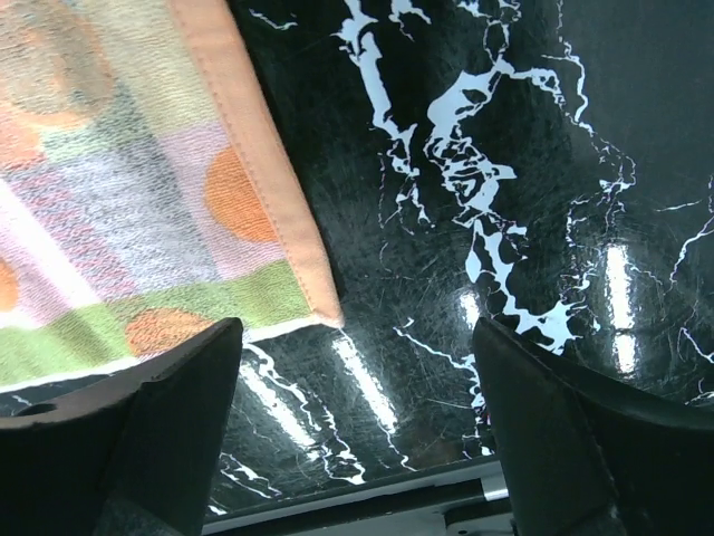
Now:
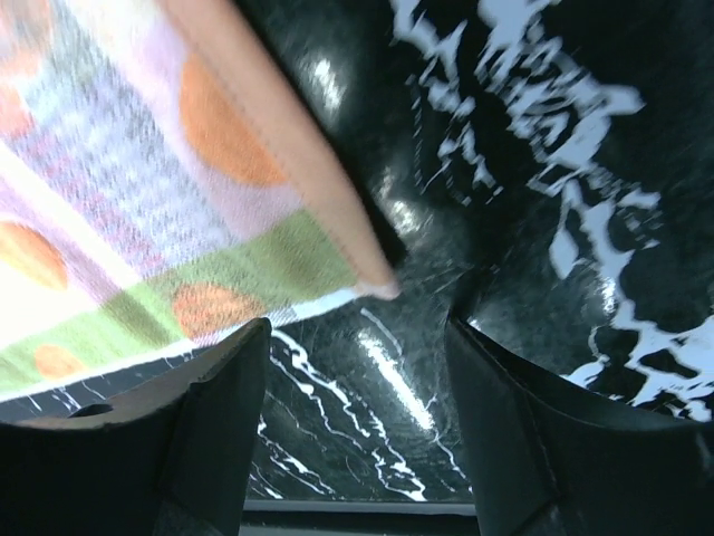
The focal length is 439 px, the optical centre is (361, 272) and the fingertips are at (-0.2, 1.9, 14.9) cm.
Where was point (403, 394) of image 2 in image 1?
[353, 386]
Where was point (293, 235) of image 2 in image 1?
[270, 277]
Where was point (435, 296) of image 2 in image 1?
[385, 302]
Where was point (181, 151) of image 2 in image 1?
[196, 208]
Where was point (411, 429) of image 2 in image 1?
[357, 417]
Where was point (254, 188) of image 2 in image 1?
[250, 242]
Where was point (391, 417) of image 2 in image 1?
[341, 408]
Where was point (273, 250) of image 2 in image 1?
[251, 288]
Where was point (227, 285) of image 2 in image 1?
[195, 311]
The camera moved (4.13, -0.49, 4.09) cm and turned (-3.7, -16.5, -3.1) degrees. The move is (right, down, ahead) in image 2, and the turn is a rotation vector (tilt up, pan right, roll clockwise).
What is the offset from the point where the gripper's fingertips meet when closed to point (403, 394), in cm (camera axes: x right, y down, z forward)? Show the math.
Match in image 1: (353, 386)
Lens distortion: small
Corrected for the turn = (353, 386) rotated by (3.7, 16.5, 3.1) degrees = (476, 362)
Disparity in x = 476 - 403 = 73 px
Pixels from centre = 476 - 361 = 115 px
Depth = (focal length * move right - pixels from centre * move ahead) / disparity = (439 * 4.13 - 115 * 4.09) / 73 = (1813.07 - 470.35) / 73 = 1342.72 / 73 = 18.4 cm
Right of the camera = (x - centre x) * depth / focal length = (403 - 361) * 18.4 / 439 = 1.8 cm
Down from the camera = (y - centre y) * depth / focal length = (394 - 272) * 18.4 / 439 = 5.1 cm
Offset = (right, down, depth) - fingertips = (1.8, 5.1, 18.4) - (-0.2, 1.9, 14.9) = (2.0, 3.2, 3.5) cm
Is that point where the fingertips would close? no
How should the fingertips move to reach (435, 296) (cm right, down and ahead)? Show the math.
Match in image 1: (385, 302)
Lens distortion: small
Corrected for the turn = (385, 302) rotated by (3.7, 16.5, 3.1) degrees = (516, 279)
Disparity in x = 516 - 435 = 81 px
Pixels from centre = 516 - 361 = 155 px
Depth = (focal length * move right - pixels from centre * move ahead) / disparity = (439 * 4.13 - 155 * 4.09) / 81 = (1813.07 - 633.95) / 81 = 1179.12 / 81 = 14.6 cm
Right of the camera = (x - centre x) * depth / focal length = (435 - 361) * 14.6 / 439 = 2.5 cm
Down from the camera = (y - centre y) * depth / focal length = (296 - 272) * 14.6 / 439 = 0.8 cm
Offset = (right, down, depth) - fingertips = (2.5, 0.8, 14.6) - (-0.2, 1.9, 14.9) = (2.7, -1.1, -0.3) cm
Is that point where the fingertips would close? maybe
